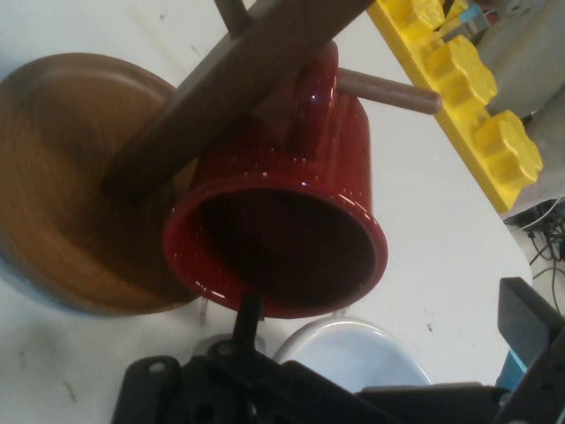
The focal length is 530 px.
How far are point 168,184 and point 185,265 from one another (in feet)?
0.24

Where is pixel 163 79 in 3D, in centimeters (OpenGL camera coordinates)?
(-7.9, 8.7, -35.4)

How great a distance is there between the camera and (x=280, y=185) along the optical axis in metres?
0.20

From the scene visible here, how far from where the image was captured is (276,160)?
20.9 centimetres

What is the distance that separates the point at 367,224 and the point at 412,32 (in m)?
0.75

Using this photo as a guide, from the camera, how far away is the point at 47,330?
243 mm

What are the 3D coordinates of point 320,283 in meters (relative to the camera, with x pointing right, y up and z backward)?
(0.019, -0.036, -0.270)

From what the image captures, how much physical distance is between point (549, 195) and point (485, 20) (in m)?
0.37

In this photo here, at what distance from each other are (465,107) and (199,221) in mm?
735

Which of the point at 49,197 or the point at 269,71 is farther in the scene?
the point at 49,197

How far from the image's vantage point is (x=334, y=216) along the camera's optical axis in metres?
0.27

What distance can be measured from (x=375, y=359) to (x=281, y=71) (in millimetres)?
182

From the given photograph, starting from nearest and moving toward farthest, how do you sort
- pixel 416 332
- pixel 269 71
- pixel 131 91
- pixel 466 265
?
pixel 269 71 < pixel 131 91 < pixel 416 332 < pixel 466 265

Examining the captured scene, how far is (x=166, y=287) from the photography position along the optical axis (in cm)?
28.0

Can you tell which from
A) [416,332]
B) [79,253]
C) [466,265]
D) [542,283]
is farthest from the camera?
[542,283]

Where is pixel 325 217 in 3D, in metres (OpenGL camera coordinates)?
(0.021, -0.003, -0.273)

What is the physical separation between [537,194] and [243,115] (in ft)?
3.29

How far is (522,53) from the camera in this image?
0.96 m

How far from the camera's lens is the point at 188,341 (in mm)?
289

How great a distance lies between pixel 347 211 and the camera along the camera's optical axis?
0.695 ft

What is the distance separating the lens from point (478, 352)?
18.61 inches

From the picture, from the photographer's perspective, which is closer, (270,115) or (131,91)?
(270,115)

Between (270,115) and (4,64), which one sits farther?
(4,64)
